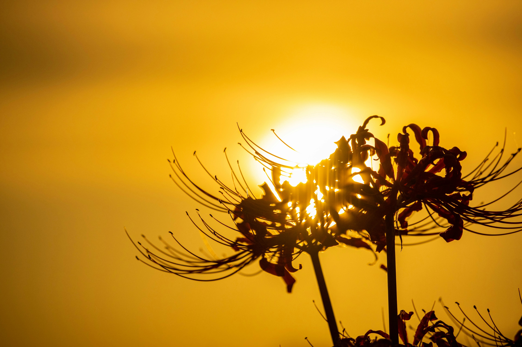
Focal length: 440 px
I'd like the distance from the camera to the flower stem near <392, 279>.
=> Approx. 312mm
